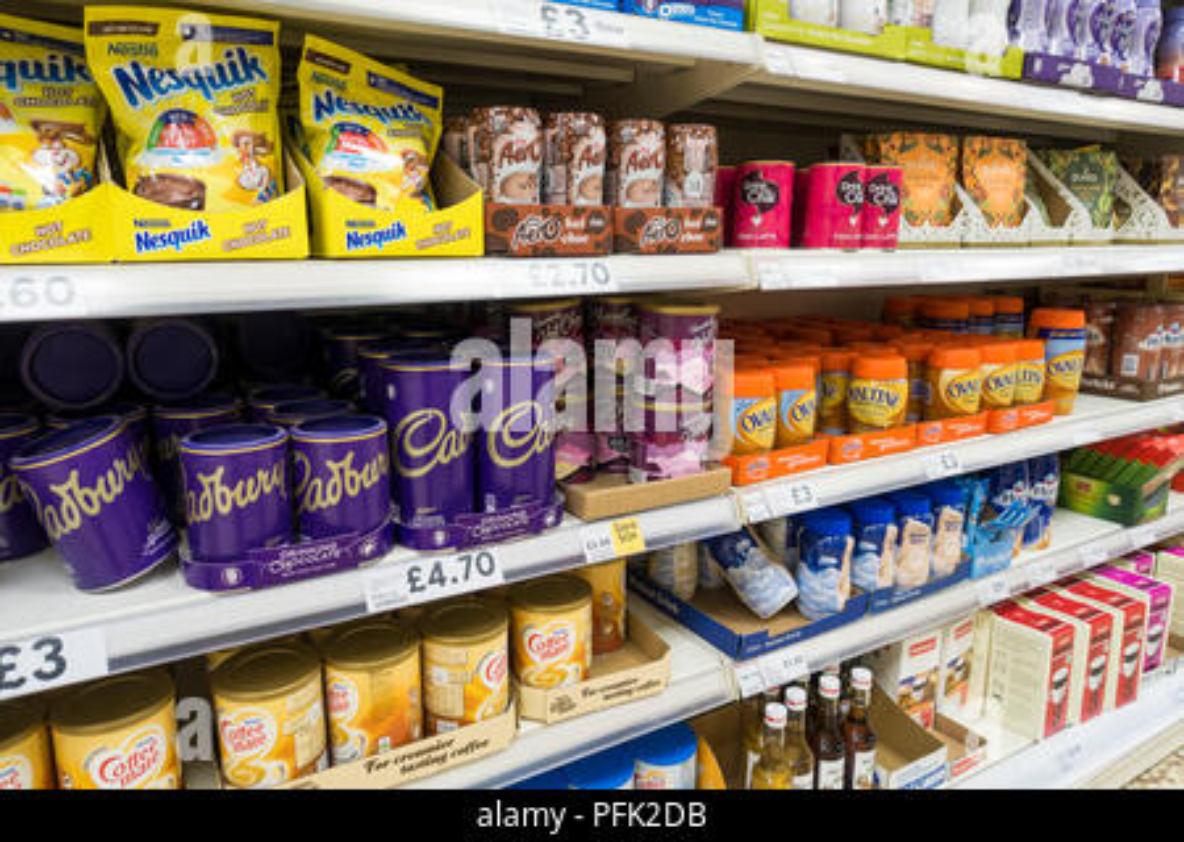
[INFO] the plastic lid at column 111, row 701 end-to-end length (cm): 11.1
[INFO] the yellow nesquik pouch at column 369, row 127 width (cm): 13.2
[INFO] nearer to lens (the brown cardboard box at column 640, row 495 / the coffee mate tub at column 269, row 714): coffee mate tub
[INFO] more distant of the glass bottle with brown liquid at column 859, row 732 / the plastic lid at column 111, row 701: glass bottle with brown liquid
